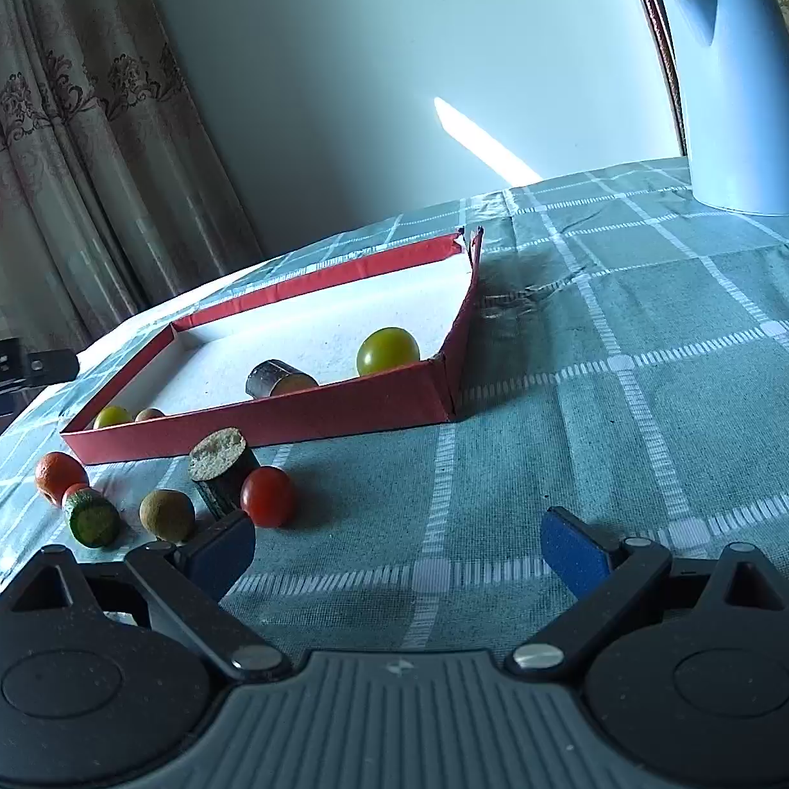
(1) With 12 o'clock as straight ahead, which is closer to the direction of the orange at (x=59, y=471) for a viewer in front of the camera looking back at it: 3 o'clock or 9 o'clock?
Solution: 3 o'clock.
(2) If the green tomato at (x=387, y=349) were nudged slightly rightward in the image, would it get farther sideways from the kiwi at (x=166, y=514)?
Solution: Yes.
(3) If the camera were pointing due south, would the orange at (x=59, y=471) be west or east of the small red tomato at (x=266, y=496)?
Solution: East.
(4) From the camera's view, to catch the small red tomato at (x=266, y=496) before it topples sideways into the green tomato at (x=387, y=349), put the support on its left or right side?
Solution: Right.
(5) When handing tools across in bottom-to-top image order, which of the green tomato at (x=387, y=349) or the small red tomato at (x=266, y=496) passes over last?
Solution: The green tomato.
